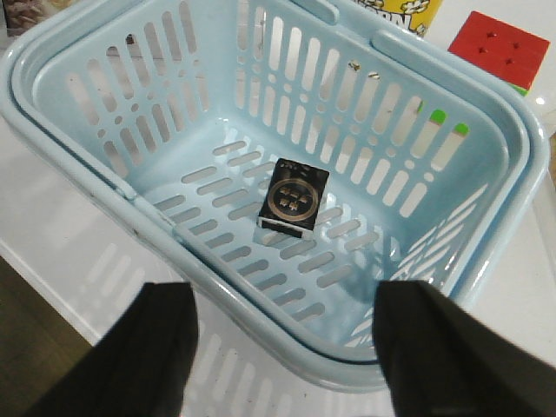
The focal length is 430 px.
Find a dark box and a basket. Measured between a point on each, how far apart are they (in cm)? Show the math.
Dark box: at (296, 188), depth ≈ 41.7 cm
Basket: at (167, 106), depth ≈ 41.0 cm
Gap across the image ≈ 14.7 cm
Depth gap = 41.7 - 41.0 = 0.7 cm
Total distance = √(gap across the image² + depth gap²) = √(14.7² + 0.7²) = 14.7 cm
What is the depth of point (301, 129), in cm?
42.8
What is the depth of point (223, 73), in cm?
43.6
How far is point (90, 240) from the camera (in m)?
0.42
